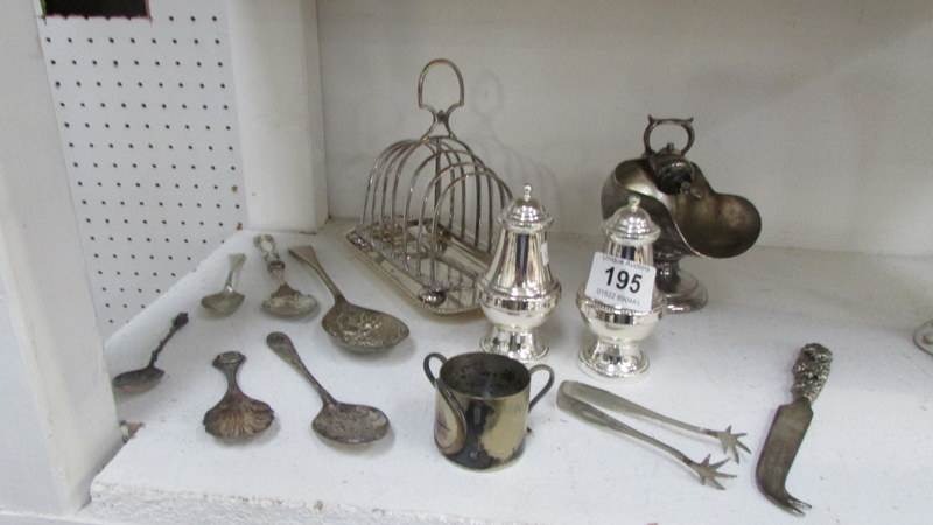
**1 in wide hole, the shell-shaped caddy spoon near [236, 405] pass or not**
no

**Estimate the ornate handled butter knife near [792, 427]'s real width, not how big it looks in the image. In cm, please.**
2.4 cm

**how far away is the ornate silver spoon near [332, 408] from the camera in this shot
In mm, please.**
644 mm

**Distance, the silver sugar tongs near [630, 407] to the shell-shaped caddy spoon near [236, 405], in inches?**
10.5 in

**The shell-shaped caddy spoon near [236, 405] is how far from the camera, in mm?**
642 mm

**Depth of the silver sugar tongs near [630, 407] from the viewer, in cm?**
65.8 cm

